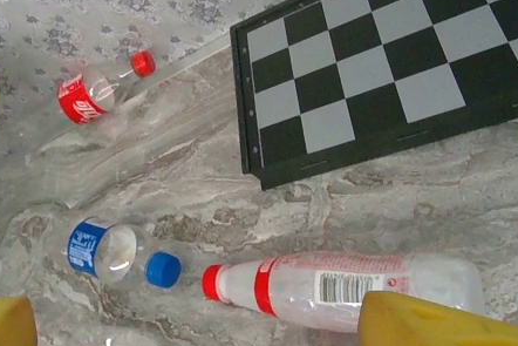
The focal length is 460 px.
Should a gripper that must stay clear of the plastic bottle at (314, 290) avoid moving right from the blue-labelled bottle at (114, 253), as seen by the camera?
yes

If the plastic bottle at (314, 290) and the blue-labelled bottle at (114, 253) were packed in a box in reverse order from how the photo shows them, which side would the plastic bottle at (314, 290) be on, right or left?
left

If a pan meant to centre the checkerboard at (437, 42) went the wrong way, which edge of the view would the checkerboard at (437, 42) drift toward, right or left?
right

